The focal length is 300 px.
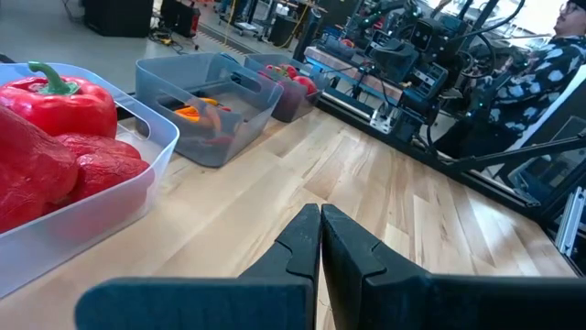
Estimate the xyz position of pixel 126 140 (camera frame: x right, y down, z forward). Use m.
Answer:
(-0.196, -0.031, 0.343)

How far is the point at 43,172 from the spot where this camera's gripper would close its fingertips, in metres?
0.16

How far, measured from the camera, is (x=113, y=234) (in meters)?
0.24

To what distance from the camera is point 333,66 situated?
5.710 ft

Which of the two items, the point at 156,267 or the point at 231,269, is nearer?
the point at 156,267

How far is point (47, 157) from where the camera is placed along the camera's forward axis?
0.17 m

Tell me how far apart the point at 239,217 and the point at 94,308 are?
28.0cm

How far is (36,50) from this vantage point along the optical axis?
222.4cm

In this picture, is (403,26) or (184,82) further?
(403,26)

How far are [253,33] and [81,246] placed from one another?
5796 millimetres

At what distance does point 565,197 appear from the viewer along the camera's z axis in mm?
633

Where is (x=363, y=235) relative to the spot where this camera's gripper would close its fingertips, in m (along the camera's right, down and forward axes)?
(0.008, -0.001, -0.032)

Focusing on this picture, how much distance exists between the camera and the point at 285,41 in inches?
210.20

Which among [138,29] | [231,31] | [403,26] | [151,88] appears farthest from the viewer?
[231,31]

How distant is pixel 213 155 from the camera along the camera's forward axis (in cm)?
35.6

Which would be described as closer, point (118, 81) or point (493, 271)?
point (493, 271)

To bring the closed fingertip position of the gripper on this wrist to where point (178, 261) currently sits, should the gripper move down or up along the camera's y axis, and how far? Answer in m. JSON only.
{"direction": "down", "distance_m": 0.057}

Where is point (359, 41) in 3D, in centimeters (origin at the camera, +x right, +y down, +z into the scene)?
(13.2, -25.9, 60.8)

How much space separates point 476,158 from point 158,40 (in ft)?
12.67

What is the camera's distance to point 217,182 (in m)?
0.34

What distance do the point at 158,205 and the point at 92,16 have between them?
3726 mm

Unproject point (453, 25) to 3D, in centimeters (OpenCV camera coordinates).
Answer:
(29.8, -26.8, 55.3)

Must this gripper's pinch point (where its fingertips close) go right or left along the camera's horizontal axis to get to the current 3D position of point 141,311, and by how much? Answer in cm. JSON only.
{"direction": "left", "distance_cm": 2.9}

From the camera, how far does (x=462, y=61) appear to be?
23.34 inches

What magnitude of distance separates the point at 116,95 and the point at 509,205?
0.79 meters

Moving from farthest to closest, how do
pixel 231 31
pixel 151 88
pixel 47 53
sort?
1. pixel 231 31
2. pixel 47 53
3. pixel 151 88

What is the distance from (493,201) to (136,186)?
74.4 cm
